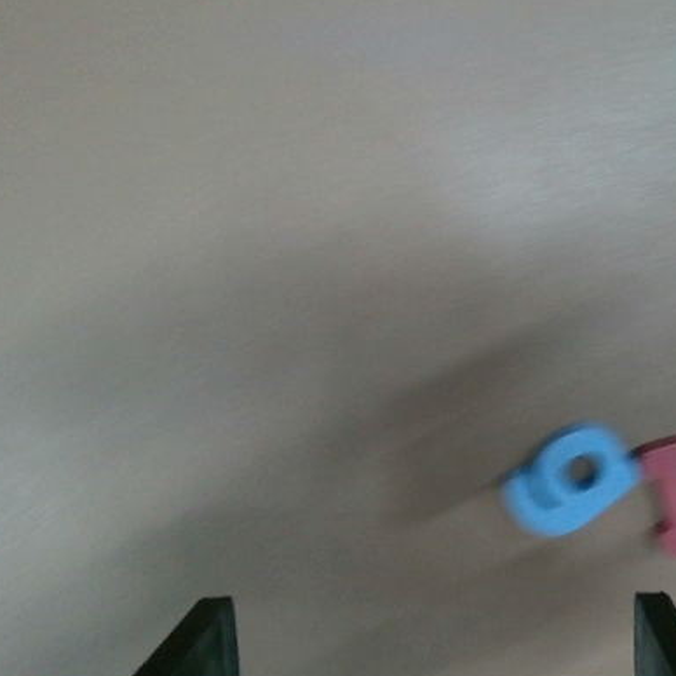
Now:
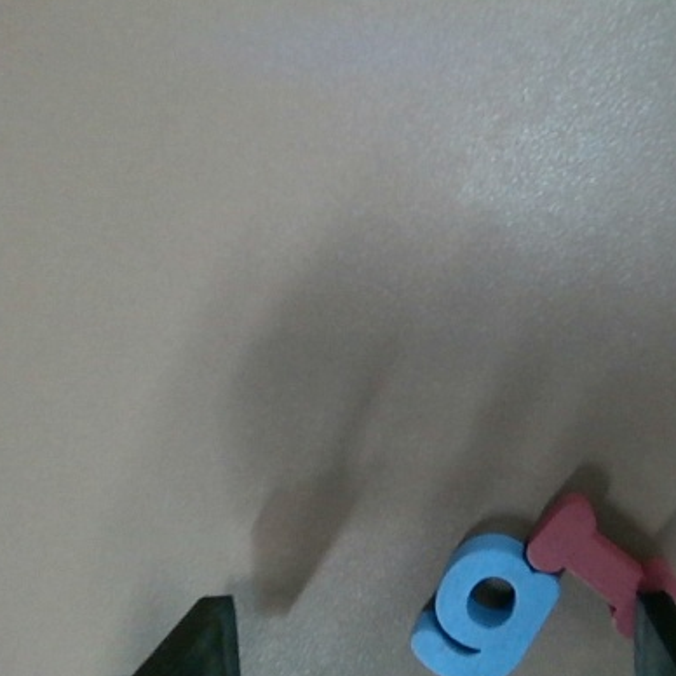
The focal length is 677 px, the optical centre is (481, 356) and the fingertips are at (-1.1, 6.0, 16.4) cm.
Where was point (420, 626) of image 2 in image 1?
[513, 477]
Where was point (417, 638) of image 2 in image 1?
[506, 486]
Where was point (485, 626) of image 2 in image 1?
[569, 490]
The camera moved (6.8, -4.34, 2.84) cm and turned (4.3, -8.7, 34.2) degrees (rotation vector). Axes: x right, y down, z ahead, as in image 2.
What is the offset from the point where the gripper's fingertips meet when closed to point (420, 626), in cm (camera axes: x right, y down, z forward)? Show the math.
Match in image 1: (513, 477)
Lens distortion: small
Corrected for the turn = (513, 477) rotated by (-4.3, 8.7, -34.2) degrees = (694, 460)
Parallax in x = 694 - 420 = 274 px
Pixels from centre = 694 - 481 = 213 px
Depth = (focal length * move right - pixels from centre * move ahead) / parallax = (677 * 6.8 - 213 * 2.84) / 274 = (4603.6 - 604.92) / 274 = 3998.68 / 274 = 14.6 cm
Right of the camera = (x - centre x) * depth / focal length = (420 - 481) * 14.6 / 677 = -1.3 cm
Down from the camera = (y - centre y) * depth / focal length = (626 - 356) * 14.6 / 677 = 5.8 cm
Offset = (right, down, depth) - fingertips = (-1.3, 5.8, 14.6) - (-1.1, 6.0, 16.4) = (-0.2, -0.2, -1.8) cm
Would closing now pinch that exact spot? yes
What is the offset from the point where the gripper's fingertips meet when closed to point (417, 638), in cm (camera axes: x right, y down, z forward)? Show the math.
Match in image 1: (506, 486)
Lens distortion: small
Corrected for the turn = (506, 486) rotated by (-4.3, 8.7, -34.2) degrees = (693, 472)
Parallax in x = 693 - 417 = 276 px
Pixels from centre = 693 - 481 = 212 px
Depth = (focal length * move right - pixels from centre * move ahead) / parallax = (677 * 6.8 - 212 * 2.84) / 276 = (4603.6 - 602.08) / 276 = 4001.52 / 276 = 14.5 cm
Right of the camera = (x - centre x) * depth / focal length = (417 - 481) * 14.5 / 677 = -1.4 cm
Down from the camera = (y - centre y) * depth / focal length = (638 - 356) * 14.5 / 677 = 6.0 cm
Offset = (right, down, depth) - fingertips = (-1.4, 6.0, 14.5) - (-1.1, 6.0, 16.4) = (-0.3, 0.0, -1.9) cm
Would closing now pinch that exact spot? yes
